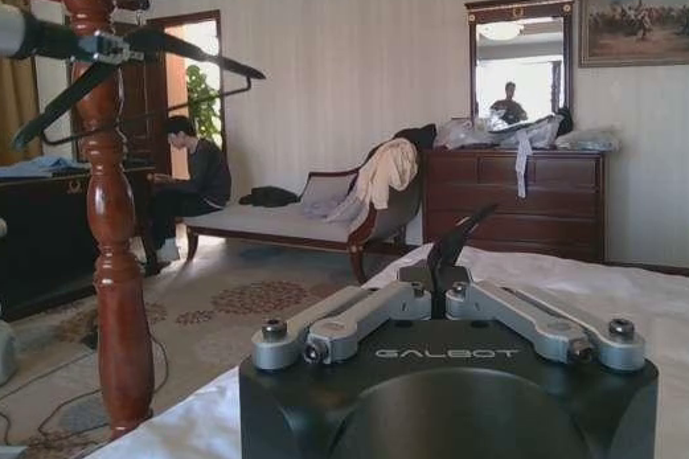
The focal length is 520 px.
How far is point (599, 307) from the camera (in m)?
1.319
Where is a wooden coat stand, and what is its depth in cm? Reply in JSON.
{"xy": [126, 369], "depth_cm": 99.6}
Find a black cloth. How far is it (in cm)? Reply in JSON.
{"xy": [208, 181], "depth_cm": 404.2}
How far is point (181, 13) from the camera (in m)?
4.988
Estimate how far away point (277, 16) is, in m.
4.520
